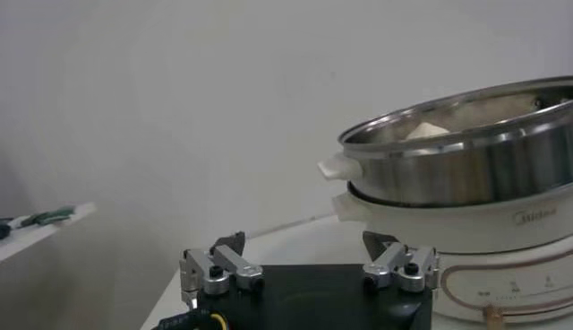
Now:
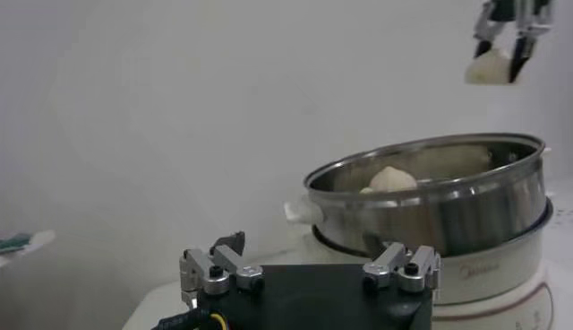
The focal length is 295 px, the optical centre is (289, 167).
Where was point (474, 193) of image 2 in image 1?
[525, 134]
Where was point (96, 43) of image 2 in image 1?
[120, 15]
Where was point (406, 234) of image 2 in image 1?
[449, 181]
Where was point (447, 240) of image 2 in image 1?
[495, 186]
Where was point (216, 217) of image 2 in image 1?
[246, 184]
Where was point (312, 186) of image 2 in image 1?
[347, 141]
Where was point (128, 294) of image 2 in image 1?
[168, 260]
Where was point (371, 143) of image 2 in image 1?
[402, 103]
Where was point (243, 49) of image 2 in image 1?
[266, 11]
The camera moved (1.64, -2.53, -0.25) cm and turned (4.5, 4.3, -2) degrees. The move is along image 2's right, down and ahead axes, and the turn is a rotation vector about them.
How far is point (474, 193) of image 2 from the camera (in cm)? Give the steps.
Match in image 1: (525, 134)
Lens distortion: small
With the camera's turn undone = (525, 134) rotated by (-4.5, -4.3, 2) degrees = (490, 166)
Disparity in y = 166 − 193 = -27 px
Pixels from centre = 166 − 167 = -1 px
Depth = (focal length × move down − pixels from centre × move ahead) / disparity = (295 × (-2.53) − (-1) × (-0.25)) / (-27) = (-746.35 − 0.25) / (-27) = -746.6 / (-27) = 27.7 cm
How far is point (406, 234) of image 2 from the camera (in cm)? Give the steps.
Match in image 1: (449, 181)
Lens distortion: small
With the camera's turn undone = (449, 181) rotated by (-4.5, -4.3, 2) degrees = (422, 208)
Disparity in y = 208 − 234 = -26 px
Pixels from centre = 208 − 167 = 41 px
Depth = (focal length × move down − pixels from centre × move ahead) / disparity = (295 × (-2.53) − 41 × (-0.25)) / (-26) = (-746.35 − (-10.25)) / (-26) = -736.1 / (-26) = 28.3 cm
